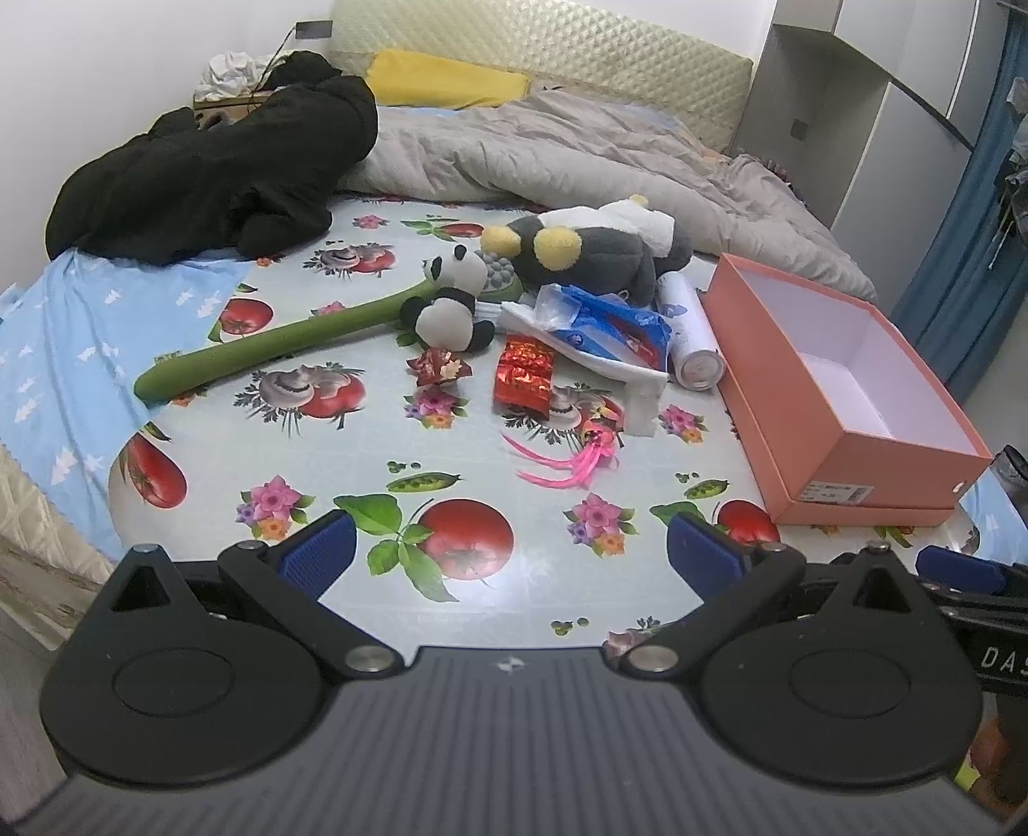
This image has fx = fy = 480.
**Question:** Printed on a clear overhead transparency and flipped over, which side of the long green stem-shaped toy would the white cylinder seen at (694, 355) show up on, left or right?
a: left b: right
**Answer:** a

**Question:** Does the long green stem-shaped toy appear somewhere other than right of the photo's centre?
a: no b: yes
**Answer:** b

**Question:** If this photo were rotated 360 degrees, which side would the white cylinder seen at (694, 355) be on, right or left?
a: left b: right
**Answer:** b

